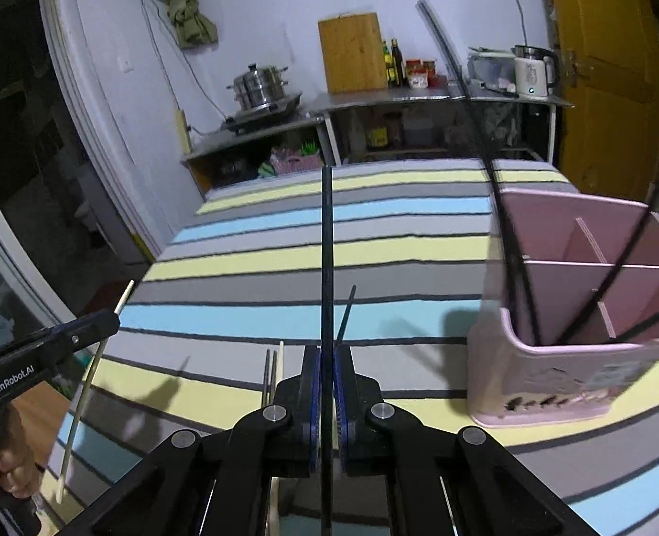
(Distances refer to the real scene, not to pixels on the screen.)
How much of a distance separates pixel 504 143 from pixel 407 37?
751 millimetres

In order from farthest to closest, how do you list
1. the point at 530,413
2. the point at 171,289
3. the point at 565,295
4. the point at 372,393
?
the point at 171,289
the point at 530,413
the point at 565,295
the point at 372,393

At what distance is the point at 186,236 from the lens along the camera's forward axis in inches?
20.45

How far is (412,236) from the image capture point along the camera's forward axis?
1.187ft

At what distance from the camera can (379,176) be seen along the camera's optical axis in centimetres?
51.7

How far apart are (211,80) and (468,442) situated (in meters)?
1.904

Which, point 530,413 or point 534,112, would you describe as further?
point 534,112

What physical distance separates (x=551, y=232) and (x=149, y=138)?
1.435 m

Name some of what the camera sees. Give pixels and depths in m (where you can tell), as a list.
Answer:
- pink plastic holder [578,380]
- tabletop [230,266]: 0.408 m

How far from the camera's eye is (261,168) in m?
1.337

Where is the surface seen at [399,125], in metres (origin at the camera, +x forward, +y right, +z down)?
(1.366, 0.365, -0.736)

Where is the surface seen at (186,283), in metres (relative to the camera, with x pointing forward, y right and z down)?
(0.401, -0.214, 0.021)

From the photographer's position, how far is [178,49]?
112.7cm

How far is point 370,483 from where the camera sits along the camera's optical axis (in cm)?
16.7

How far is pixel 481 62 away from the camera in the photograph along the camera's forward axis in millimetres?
1001

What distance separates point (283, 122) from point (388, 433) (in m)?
1.297

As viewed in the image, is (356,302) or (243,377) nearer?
(243,377)

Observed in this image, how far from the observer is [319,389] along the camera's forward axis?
0.285 ft
